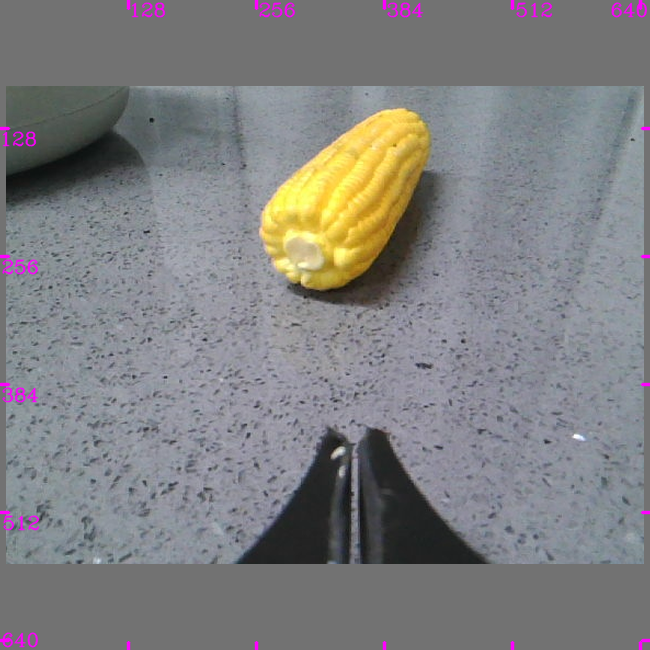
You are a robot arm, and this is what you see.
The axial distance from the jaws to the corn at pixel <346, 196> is 4.8 inches.
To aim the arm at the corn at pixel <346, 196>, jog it 0.0 inches left and 1.7 inches up.
